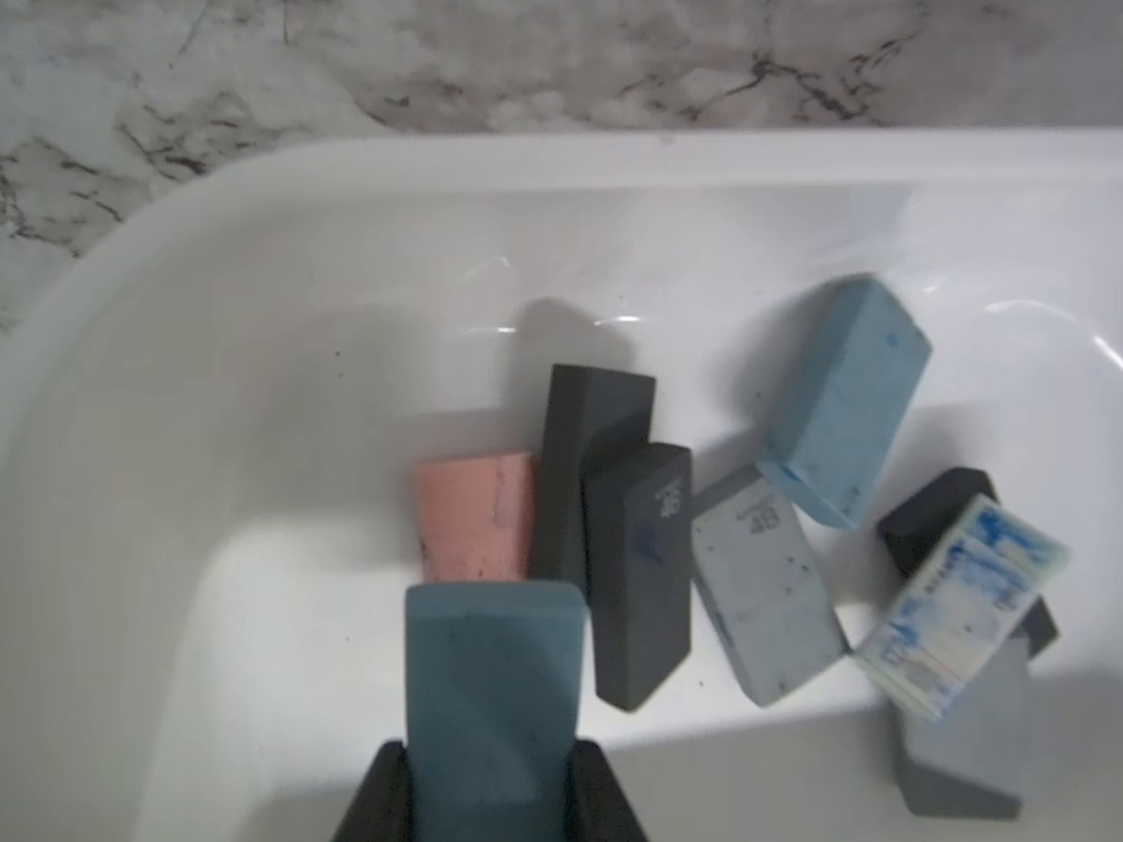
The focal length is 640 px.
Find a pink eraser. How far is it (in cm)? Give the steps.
Pixel: (471, 497)
Edges: (418, 527), (532, 514)
Span in pixels = sqrt((532 - 418)^2 + (527 - 514)^2) = 115 px
Physical span: about 2.2 cm
Depth = focal length * physical span / span in pixels = 640 * 2.2 / 115 = 12.2 cm
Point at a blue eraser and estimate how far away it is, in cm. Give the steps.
Pixel: (845, 402)
Edges: (800, 507), (889, 292)
Span in pixels = sqrt((889 - 800)^2 + (507 - 292)^2) = 233 px
Physical span: about 4.6 cm
Depth = focal length * physical span / span in pixels = 640 * 4.6 / 233 = 12.6 cm
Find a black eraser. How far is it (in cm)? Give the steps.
Pixel: (636, 497)
Edges: (637, 448), (639, 705)
Span in pixels = sqrt((639 - 637)^2 + (705 - 448)^2) = 257 px
Physical span: about 4.7 cm
Depth = focal length * physical span / span in pixels = 640 * 4.7 / 257 = 11.7 cm
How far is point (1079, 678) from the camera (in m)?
0.158
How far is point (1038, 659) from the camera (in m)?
0.156
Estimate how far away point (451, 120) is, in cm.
12.6
